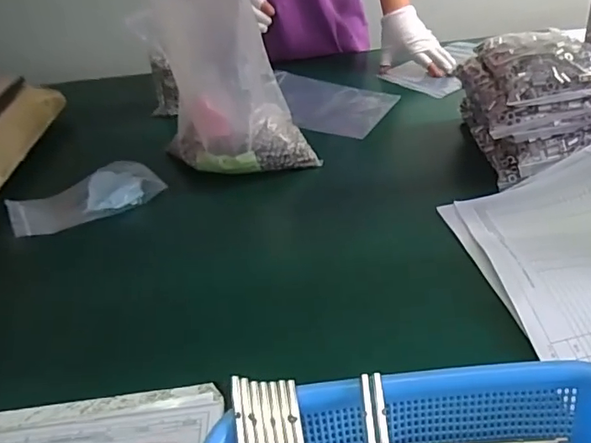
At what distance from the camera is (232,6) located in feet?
2.124

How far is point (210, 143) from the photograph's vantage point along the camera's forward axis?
0.706 m

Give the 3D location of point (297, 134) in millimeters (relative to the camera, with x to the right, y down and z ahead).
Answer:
(4, -120, 731)

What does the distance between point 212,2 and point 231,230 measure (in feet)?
1.218

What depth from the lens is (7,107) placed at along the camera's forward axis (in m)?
0.756

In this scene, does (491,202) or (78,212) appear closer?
(491,202)

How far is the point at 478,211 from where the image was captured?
0.596 metres

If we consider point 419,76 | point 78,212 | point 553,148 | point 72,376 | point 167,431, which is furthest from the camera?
point 72,376

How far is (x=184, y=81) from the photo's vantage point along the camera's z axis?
69.4 centimetres

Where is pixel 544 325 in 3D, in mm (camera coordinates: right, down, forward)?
(218, 91, 441)

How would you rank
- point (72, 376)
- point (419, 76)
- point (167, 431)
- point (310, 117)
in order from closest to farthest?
point (167, 431), point (310, 117), point (419, 76), point (72, 376)

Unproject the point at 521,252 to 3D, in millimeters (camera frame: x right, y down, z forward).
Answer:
(231, 32, 515)

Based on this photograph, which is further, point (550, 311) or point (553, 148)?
point (553, 148)

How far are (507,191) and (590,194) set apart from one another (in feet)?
0.298

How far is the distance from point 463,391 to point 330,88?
0.644 meters

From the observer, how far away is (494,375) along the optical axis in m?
0.353

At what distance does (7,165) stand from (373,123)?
514 mm

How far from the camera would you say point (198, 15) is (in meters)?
0.671

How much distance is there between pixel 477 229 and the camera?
0.564m

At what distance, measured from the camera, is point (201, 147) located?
0.721 metres

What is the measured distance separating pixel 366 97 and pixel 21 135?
1.691 feet

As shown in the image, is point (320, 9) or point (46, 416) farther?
point (320, 9)

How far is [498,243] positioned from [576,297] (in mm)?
102
